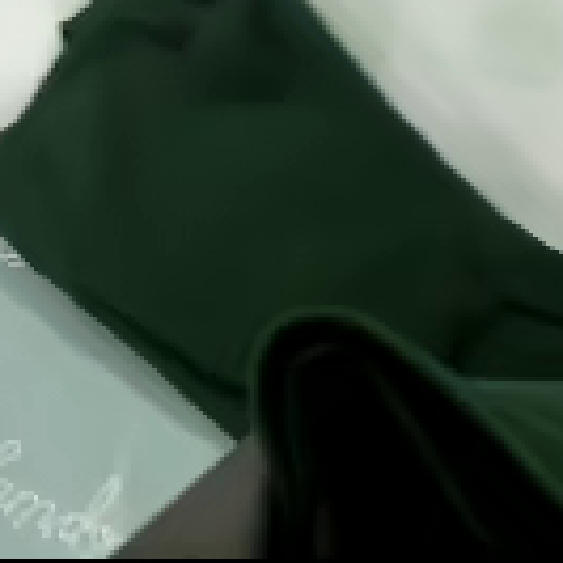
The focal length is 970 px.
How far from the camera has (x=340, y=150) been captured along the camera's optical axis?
17.32 inches

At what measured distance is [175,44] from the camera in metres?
0.48

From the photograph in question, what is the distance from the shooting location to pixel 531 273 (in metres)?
0.41

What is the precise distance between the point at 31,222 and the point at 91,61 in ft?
0.29

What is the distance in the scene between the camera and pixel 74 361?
0.51m

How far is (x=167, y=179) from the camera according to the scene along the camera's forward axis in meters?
0.47

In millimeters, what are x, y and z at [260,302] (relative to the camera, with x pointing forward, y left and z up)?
(440, 10, -10)

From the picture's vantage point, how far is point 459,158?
426 mm

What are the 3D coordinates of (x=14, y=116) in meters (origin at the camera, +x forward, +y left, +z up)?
(0.534, 0.147, 0.091)

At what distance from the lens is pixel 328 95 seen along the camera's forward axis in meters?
0.45

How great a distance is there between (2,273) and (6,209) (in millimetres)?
39

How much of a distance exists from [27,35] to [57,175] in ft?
0.30

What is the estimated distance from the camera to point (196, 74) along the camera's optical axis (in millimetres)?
469

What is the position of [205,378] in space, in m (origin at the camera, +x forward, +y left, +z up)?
(0.457, 0.036, -0.046)

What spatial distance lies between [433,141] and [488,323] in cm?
8.6

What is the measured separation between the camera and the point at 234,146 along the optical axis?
0.46 metres

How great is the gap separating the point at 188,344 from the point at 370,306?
0.09 meters

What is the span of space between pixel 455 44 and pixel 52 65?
0.721 feet
